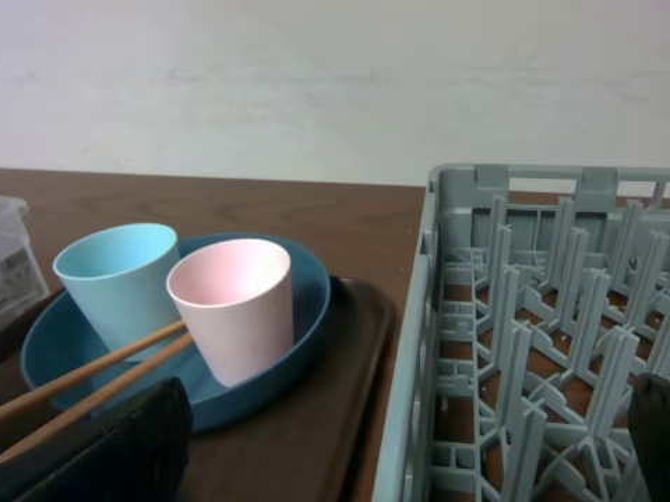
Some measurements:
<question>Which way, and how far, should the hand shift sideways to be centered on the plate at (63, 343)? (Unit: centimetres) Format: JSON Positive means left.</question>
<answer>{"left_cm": 23.2}</answer>
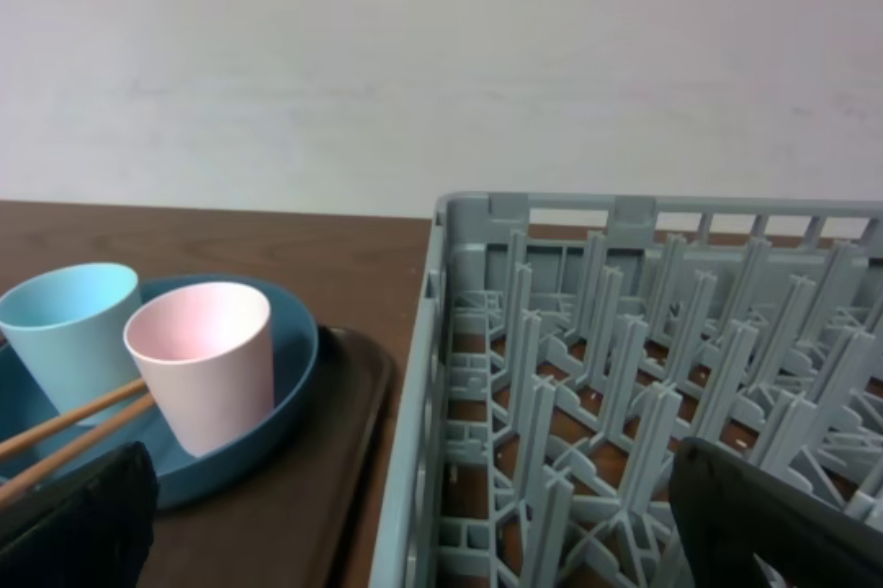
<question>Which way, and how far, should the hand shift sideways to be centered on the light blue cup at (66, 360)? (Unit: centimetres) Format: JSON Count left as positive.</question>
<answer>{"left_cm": 18.5}</answer>
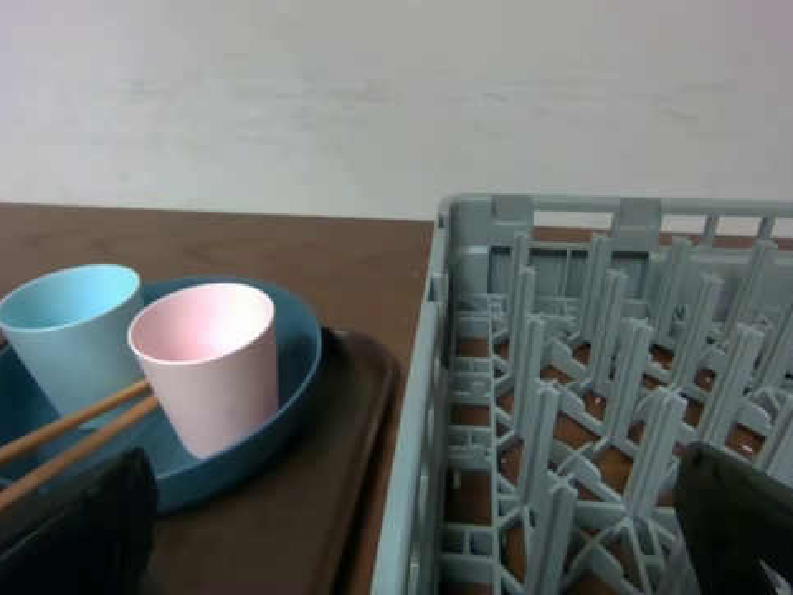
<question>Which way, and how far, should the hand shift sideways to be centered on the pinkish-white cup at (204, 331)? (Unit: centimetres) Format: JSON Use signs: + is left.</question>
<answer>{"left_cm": 11.8}</answer>
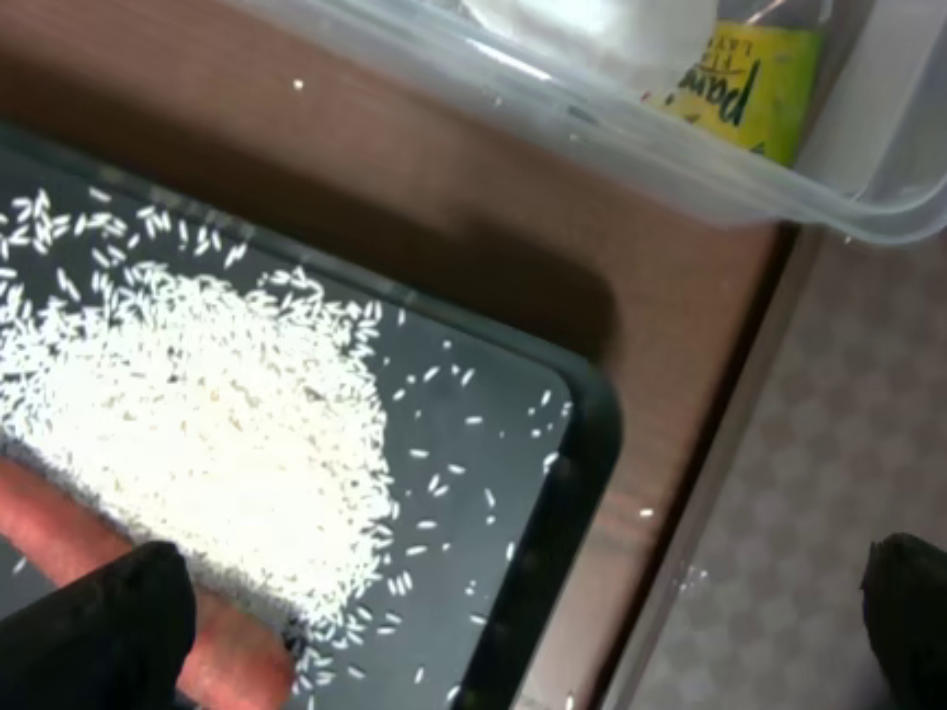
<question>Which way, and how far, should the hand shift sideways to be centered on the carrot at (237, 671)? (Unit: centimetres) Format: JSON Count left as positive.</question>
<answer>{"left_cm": 9.2}</answer>
